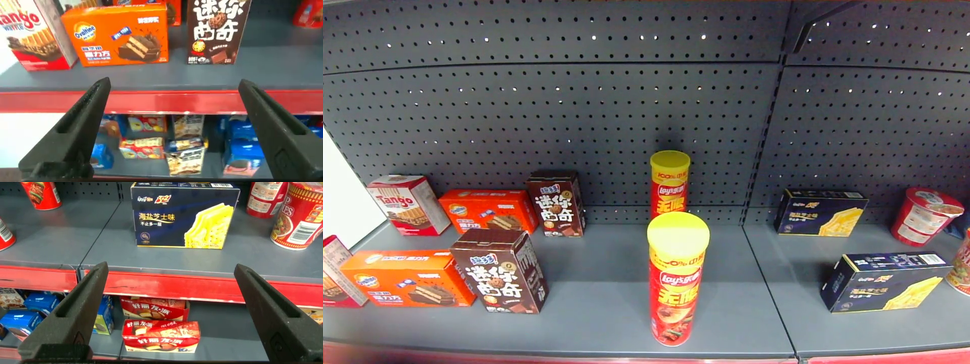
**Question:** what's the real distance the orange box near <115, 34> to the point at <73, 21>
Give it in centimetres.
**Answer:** ~7.2 centimetres

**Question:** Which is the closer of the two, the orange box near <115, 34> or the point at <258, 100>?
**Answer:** The point at <258, 100>, by the look of it.

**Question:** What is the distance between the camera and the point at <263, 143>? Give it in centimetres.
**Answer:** 9.5 centimetres, roughly.

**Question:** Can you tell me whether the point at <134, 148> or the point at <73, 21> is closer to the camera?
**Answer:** The point at <73, 21>.

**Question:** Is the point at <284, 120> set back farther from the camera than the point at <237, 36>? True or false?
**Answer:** false

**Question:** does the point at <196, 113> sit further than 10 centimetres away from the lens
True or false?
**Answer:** true

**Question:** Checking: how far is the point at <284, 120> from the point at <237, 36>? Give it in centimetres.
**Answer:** Roughly 22.4 centimetres in a straight line.

